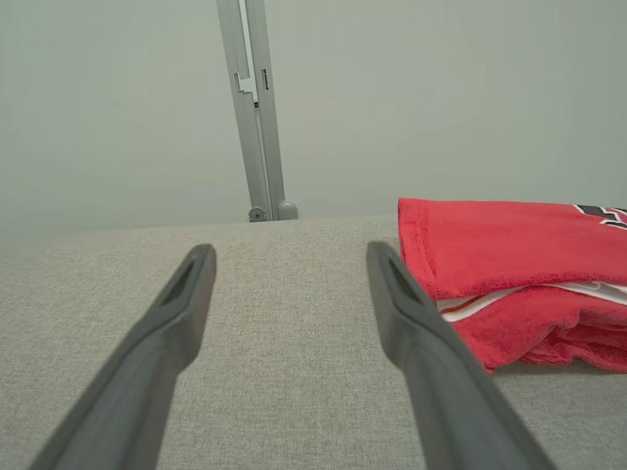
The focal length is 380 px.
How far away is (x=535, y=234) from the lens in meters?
0.282

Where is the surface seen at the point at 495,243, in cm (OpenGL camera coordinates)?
(12.8, -0.5, -28.0)

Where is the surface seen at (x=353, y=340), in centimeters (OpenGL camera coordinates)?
(2.8, -7.4, -27.3)

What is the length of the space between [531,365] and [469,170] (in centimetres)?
56.8

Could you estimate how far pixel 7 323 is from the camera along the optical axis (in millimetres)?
302

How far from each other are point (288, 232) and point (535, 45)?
21.82 inches

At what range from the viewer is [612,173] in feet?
2.498

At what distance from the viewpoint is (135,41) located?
0.619m

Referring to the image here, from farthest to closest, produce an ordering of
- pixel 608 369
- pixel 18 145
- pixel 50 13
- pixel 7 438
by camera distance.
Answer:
pixel 18 145, pixel 50 13, pixel 608 369, pixel 7 438

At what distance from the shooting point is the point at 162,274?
0.355 meters

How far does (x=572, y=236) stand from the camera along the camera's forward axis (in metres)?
0.272

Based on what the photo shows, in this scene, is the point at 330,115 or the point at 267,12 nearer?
the point at 267,12

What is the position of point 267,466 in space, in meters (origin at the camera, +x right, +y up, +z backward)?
(-0.024, -0.123, -0.202)

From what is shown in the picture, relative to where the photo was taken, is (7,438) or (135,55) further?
(135,55)

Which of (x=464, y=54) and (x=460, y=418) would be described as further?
(x=464, y=54)

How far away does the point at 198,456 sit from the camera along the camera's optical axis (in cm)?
20.6

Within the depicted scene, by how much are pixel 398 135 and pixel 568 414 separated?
57.4cm

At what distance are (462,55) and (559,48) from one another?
15.9cm

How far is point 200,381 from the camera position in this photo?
24.6 centimetres

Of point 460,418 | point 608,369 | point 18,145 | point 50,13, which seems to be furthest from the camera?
point 18,145

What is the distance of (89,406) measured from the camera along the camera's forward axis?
0.060 m

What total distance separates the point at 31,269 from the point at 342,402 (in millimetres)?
362

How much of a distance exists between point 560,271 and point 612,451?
3.82 inches
